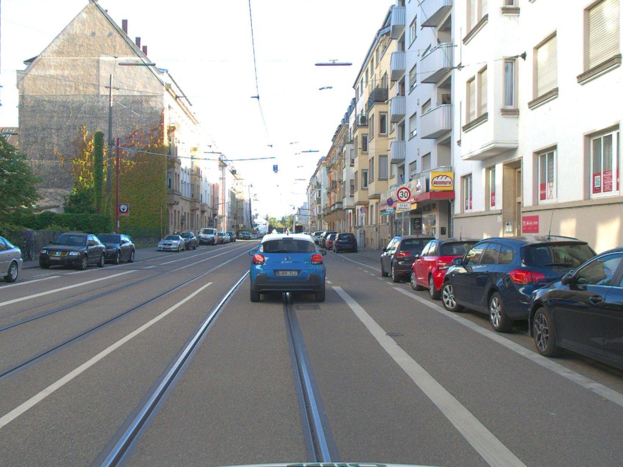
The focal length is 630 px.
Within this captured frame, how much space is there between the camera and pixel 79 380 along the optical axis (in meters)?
6.39

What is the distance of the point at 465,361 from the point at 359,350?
4.52 feet

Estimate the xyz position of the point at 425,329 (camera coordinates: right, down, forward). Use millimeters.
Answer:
(1848, 1494, 10257)

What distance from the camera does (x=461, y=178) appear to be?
28.0 metres

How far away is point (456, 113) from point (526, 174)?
884cm

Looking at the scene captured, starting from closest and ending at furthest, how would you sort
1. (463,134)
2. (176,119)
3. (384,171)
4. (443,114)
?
(463,134) → (443,114) → (384,171) → (176,119)

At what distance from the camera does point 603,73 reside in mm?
15344

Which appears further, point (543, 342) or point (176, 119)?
point (176, 119)

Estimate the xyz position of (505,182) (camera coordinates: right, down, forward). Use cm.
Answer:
(687, -171, 2228)

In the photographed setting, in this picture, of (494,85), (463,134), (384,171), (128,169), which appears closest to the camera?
(494,85)

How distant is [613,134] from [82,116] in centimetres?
5793

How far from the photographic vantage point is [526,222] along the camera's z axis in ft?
66.4

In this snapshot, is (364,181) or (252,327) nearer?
(252,327)

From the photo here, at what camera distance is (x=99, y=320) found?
11.1m

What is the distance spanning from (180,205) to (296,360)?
6674 centimetres

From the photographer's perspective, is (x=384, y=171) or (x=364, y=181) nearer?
(x=384, y=171)

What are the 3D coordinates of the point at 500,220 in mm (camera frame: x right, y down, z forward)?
(6819, -439, 22746)

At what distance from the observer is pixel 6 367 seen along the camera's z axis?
7159 mm

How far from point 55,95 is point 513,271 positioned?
205 feet

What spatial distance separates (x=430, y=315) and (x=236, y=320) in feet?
12.3

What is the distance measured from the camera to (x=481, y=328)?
34.7ft

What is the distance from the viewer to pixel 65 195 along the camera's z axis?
63218 mm

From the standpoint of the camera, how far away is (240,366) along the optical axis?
23.7ft
